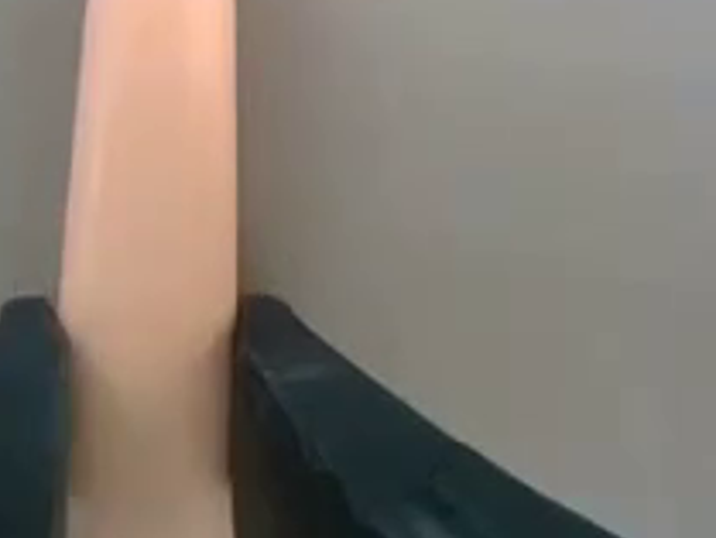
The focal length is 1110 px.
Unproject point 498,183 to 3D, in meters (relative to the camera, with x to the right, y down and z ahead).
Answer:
(0.011, -0.007, 0.100)

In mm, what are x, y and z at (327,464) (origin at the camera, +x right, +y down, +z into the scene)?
(-2, 13, 76)

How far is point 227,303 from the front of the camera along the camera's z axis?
89 mm

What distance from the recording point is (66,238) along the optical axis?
0.085 meters

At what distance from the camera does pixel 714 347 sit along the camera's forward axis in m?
0.108

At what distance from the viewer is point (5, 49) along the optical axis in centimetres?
8.1

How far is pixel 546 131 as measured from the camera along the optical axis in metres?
0.099

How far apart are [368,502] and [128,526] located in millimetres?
26

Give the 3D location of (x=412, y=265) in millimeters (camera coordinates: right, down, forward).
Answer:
(4, 0, 100)

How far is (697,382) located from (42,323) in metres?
0.057

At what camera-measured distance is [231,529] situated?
92 millimetres

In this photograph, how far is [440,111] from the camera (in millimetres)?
95

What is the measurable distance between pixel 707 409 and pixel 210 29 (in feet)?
0.187

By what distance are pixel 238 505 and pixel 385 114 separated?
3.5 cm

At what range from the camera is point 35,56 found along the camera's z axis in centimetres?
8.2

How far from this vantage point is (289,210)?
95mm

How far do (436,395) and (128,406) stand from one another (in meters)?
0.029
